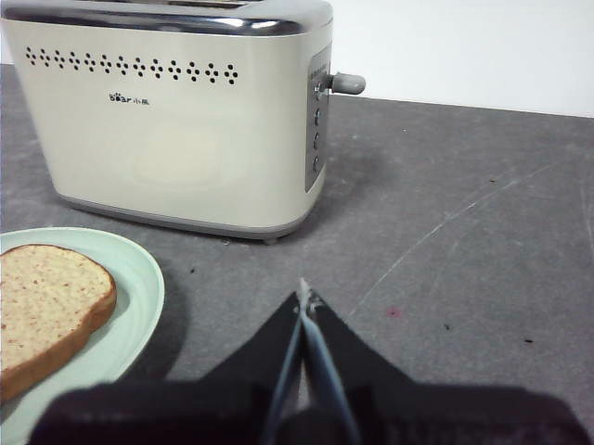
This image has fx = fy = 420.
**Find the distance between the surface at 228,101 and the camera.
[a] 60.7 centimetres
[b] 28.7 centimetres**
b

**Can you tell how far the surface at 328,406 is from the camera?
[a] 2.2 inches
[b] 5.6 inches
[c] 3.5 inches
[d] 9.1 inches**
c

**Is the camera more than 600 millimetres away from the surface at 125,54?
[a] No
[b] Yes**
a

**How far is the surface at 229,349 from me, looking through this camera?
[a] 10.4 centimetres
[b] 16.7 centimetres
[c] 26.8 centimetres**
c

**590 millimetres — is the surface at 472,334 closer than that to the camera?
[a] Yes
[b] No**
a

